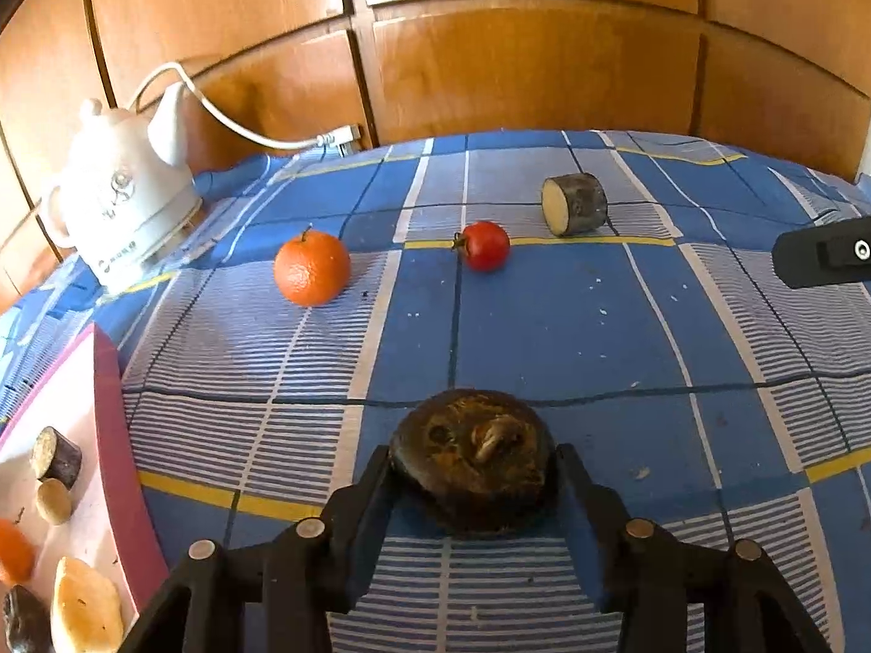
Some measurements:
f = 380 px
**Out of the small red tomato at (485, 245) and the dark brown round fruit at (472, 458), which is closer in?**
dark brown round fruit

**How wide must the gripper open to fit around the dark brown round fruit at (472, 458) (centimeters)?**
4.4

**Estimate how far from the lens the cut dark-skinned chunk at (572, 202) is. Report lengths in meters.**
0.192

